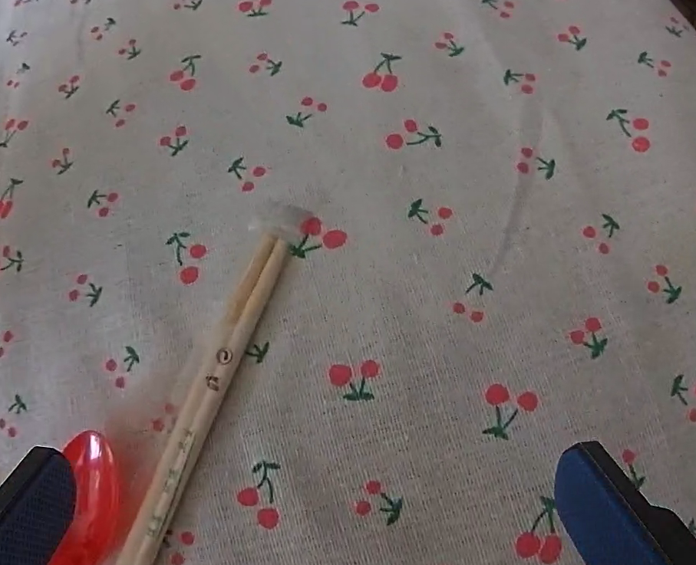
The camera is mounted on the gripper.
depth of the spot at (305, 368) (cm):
15.6
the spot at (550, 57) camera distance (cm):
18.3
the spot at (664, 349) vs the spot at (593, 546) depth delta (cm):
5.3
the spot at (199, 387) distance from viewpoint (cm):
15.7
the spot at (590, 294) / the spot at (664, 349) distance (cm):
2.8
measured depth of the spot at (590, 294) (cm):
15.3
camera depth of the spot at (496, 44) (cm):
18.8
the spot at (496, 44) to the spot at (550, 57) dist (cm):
2.0
